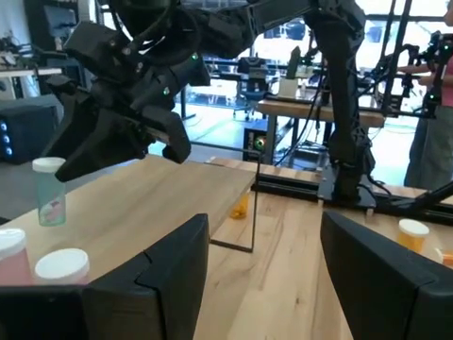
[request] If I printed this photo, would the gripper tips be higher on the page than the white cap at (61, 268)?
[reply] Yes.
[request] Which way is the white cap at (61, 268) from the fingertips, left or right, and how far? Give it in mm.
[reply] 103 mm to the left to line up with the white cap at (61, 268).
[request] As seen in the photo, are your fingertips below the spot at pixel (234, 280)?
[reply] No.
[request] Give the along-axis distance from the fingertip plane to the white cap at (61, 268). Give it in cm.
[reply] 4 cm ahead.
